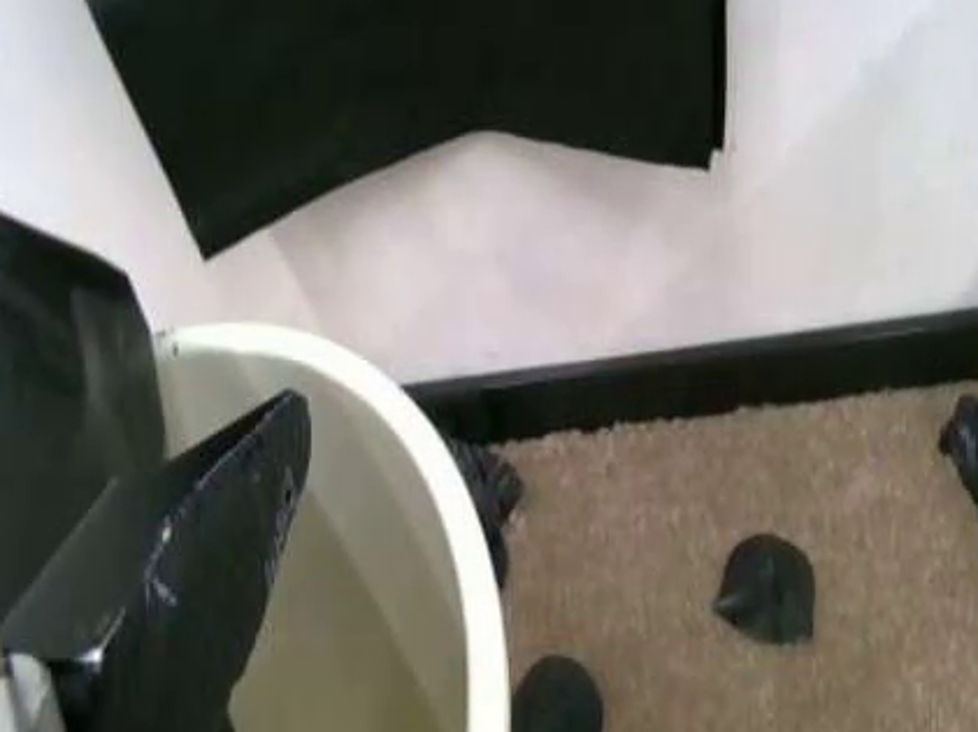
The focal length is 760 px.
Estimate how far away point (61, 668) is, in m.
0.07
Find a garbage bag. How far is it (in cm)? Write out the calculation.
Position in the image: (317, 12)
Endpoints: (108, 46), (723, 46)
Apparent span = 723 - 108 = 615 px
Actual span ≈ 29.6 cm
Distance from the camera = focal length * actual span / apparent span = 760 * 29.6 / 615 = 36.6 cm
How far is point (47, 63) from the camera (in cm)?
42.6
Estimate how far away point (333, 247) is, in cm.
50.3
